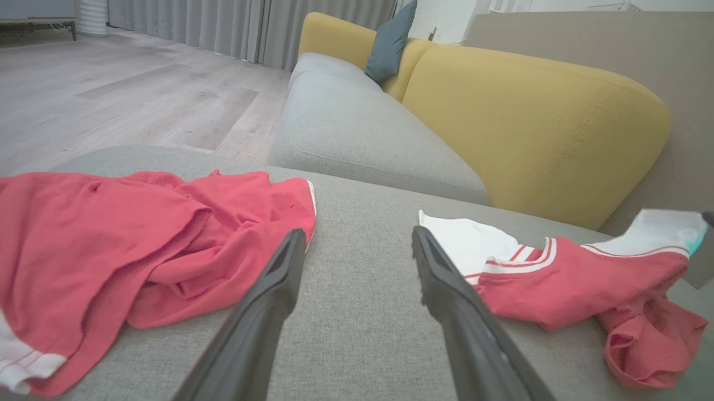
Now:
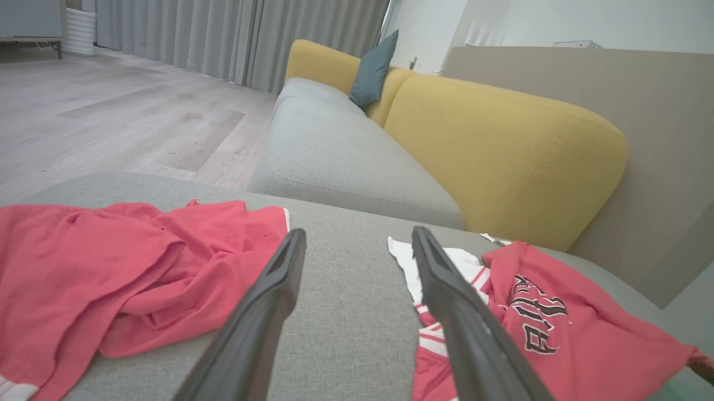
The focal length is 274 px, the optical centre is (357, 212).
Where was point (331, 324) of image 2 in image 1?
[365, 298]
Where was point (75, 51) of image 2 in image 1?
[88, 32]
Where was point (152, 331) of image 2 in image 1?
[181, 301]
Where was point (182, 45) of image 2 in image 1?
[194, 22]
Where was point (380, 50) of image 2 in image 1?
[397, 21]
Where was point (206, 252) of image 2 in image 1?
[233, 222]
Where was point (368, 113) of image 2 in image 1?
[385, 88]
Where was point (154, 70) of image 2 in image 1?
[167, 49]
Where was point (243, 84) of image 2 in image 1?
[256, 62]
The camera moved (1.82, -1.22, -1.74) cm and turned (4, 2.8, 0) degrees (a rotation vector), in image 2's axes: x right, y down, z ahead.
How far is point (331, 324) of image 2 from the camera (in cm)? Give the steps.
In image 1: (365, 298)
Lens distortion: small
Without the rotation = (365, 298) rotated by (-4, -2.8, 0) degrees = (352, 319)
Parallax in x = 352 - 331 = 21 px
Pixels from centre = 352 - 357 = -5 px
Depth = (focal length · move right - pixels from centre · move ahead) / parallax = (274 · 1.82 - (-5) · (-1.74)) / 21 = (498.68 - 8.7) / 21 = 489.98 / 21 = 23.3 cm
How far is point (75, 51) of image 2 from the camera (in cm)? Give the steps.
In image 1: (88, 32)
Lens distortion: too large to triangulate
Estimated depth ≈ 216.8 cm
